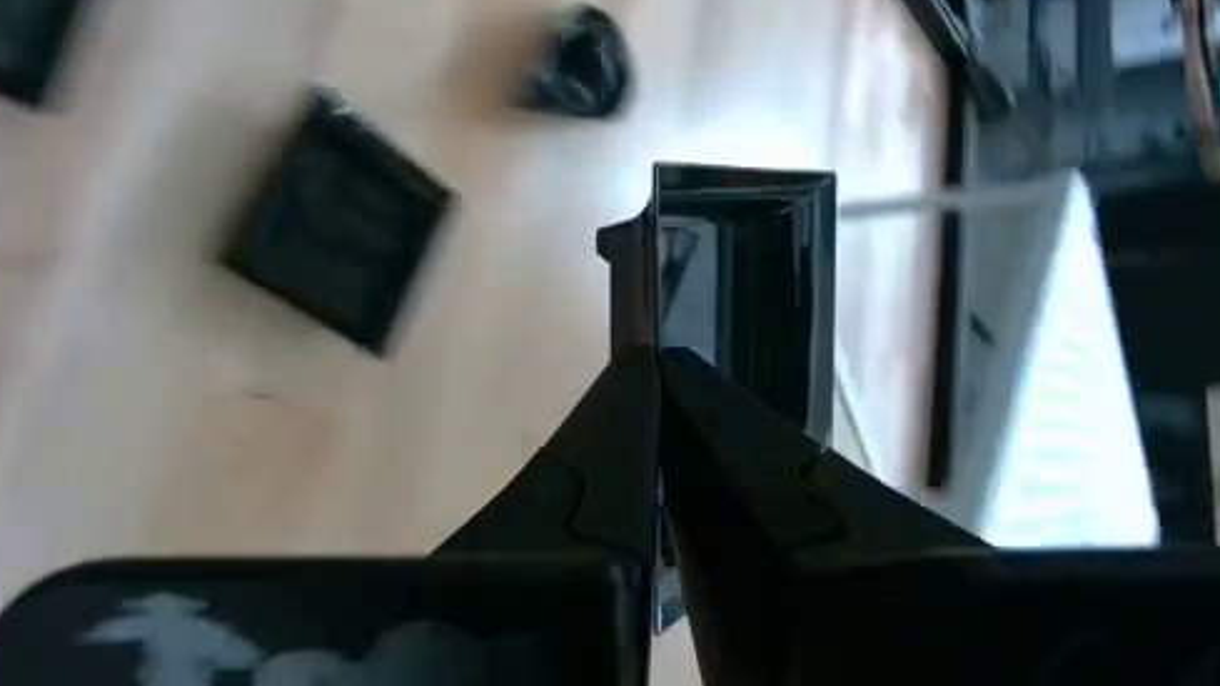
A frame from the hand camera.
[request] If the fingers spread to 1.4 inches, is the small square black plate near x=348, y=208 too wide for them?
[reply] Yep
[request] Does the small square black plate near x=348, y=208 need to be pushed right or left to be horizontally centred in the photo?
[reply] Right
